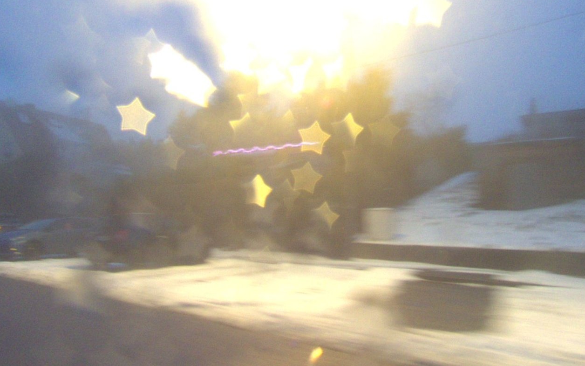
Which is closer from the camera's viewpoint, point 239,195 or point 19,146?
point 239,195

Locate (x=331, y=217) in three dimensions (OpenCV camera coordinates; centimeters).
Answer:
(113, 99, 1339)

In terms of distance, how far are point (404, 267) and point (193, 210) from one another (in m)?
8.30

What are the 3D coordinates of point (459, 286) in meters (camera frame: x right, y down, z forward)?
(3.53, 2.14, 9.78)

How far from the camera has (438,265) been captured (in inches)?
465

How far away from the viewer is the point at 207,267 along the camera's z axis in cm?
1327

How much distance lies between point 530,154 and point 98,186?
66.5 ft

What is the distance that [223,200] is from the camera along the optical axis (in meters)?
15.9

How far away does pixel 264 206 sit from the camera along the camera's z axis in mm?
14998

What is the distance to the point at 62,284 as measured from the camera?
9.52 m

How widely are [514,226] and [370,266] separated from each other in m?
4.16

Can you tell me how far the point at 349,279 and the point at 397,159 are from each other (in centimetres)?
816

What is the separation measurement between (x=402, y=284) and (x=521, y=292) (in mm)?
2333

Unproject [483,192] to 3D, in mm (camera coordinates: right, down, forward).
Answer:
(6021, 300, 14679)

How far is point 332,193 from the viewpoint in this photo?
13798 mm

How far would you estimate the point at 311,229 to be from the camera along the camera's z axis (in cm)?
1388

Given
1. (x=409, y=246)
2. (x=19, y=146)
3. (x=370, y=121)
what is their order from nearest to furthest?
(x=409, y=246) < (x=370, y=121) < (x=19, y=146)

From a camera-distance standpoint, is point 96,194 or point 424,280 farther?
point 96,194

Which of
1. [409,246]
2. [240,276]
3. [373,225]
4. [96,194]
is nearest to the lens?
[240,276]

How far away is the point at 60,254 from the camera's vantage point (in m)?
15.7

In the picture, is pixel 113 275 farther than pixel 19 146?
No

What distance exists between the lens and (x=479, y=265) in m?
11.3

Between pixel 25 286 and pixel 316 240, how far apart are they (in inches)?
298
